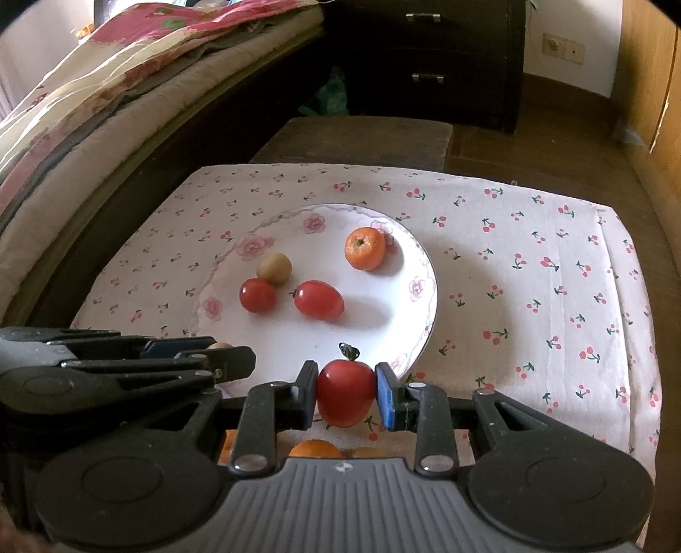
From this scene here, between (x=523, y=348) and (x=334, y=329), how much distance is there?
0.143 m

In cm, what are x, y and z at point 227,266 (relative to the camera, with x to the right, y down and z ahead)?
(-10.1, -2.5, 26.2)

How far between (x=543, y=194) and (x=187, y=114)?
1.751 feet

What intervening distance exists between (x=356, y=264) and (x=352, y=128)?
0.295 metres

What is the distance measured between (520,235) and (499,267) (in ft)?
0.158

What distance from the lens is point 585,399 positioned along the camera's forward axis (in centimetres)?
16.8

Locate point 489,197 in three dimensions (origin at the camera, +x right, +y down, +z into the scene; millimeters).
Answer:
(146, -98, 285)

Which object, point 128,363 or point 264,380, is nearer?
point 128,363

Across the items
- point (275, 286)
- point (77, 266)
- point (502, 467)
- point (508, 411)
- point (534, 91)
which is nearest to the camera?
point (502, 467)

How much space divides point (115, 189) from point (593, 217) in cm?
59.5

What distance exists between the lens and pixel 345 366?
5.32 inches

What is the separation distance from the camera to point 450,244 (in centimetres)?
26.9

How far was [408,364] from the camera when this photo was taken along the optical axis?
179mm

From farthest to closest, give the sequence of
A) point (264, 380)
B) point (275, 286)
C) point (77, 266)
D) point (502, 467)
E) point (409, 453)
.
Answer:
point (77, 266) > point (275, 286) > point (264, 380) > point (409, 453) > point (502, 467)

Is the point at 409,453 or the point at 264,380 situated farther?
the point at 264,380

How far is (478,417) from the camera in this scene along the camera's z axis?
0.257 feet

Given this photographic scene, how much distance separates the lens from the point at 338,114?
0.886 metres

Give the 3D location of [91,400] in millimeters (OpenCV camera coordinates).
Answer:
(-74, 31, 67)

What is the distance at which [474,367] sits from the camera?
20.5 centimetres

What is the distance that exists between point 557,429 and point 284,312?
8.50 inches

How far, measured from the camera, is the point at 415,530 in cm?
3.9

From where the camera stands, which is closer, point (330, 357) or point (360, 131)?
point (330, 357)

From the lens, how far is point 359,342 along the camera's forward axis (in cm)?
22.5
